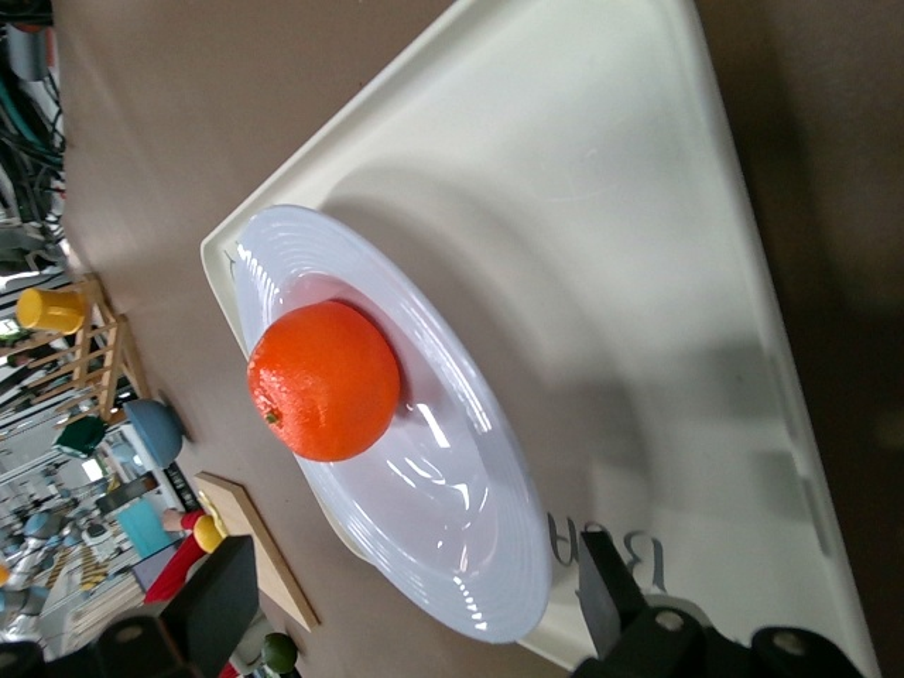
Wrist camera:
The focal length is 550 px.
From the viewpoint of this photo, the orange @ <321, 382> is 22.6 cm away.
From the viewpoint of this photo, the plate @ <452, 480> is 28.1 cm away.
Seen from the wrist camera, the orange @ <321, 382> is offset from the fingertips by 4.4 cm left.
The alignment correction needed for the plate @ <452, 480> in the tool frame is 1.0 cm right and 2.5 cm down.
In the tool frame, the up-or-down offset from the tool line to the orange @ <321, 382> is 3.5 cm up.
